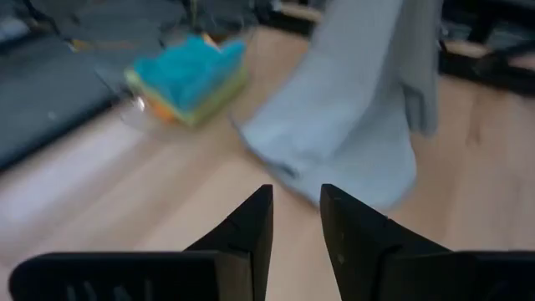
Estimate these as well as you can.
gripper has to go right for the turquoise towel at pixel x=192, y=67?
No
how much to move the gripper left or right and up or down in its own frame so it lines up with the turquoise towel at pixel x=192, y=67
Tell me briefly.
The gripper should go 0.142 metres left and 0.036 metres up.
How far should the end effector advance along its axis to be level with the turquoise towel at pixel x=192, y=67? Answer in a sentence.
Counting only the direction the gripper points, the turquoise towel at pixel x=192, y=67 is ahead of the jaw tips by 0.381 metres.
